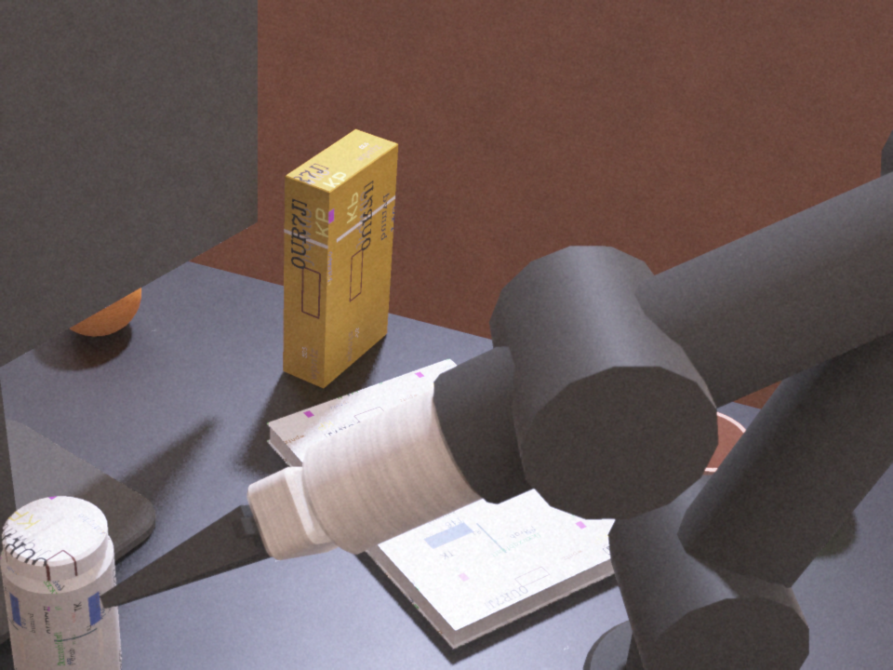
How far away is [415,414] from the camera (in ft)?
2.326

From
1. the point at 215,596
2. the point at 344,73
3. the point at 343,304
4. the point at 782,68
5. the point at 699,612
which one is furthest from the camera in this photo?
the point at 344,73

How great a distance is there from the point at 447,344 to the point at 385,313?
0.056 m

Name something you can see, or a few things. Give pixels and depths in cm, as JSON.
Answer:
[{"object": "box", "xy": [338, 256], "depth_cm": 108.8}]

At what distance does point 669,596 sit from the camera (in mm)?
789

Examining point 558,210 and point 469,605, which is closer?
point 469,605

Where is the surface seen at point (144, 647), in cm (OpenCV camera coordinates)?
(-18.4, 19.1, 91.7)

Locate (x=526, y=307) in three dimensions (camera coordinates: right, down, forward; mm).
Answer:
(37, -13, 700)

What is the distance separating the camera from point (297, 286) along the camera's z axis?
1.104 metres

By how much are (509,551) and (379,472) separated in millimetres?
298

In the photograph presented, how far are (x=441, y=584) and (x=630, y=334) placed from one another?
34.6 centimetres

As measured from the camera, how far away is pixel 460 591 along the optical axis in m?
0.951

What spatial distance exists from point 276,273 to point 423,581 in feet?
2.648

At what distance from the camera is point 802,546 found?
776 millimetres

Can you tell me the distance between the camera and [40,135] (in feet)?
2.900

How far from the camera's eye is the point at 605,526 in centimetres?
101.1

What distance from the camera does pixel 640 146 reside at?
1474mm
